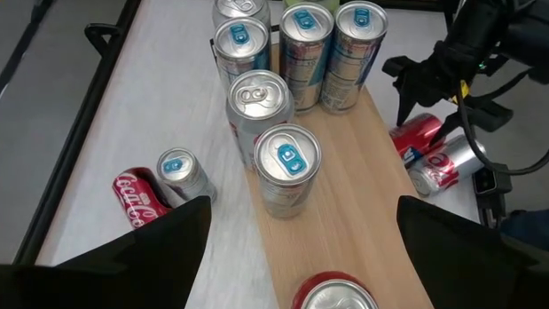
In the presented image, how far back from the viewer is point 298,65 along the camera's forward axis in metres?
0.30

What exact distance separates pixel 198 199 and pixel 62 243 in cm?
50.4

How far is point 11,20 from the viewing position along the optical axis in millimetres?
1795

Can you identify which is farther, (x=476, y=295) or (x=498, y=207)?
(x=498, y=207)

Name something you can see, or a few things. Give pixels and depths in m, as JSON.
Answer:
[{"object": "shelf", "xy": [361, 199], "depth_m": 0.344}, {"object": "cans", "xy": [286, 163], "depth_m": 0.220}]

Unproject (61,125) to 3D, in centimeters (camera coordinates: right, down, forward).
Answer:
(-113.1, -15.3, 151.1)

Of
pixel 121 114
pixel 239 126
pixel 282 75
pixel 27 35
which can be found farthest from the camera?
pixel 27 35

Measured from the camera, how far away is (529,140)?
144.4 centimetres

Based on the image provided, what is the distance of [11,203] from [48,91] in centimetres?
63.2

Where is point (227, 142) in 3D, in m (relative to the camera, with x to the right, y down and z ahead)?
(-0.088, -0.022, 0.538)

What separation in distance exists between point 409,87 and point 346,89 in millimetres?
130

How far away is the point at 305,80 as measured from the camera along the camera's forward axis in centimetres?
31.9

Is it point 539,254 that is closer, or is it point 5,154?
point 539,254

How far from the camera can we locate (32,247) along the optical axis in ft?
1.49

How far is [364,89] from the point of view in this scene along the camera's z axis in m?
0.41

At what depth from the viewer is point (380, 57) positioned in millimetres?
616

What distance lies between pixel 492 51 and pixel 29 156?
187.1cm

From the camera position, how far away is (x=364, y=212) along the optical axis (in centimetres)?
33.7
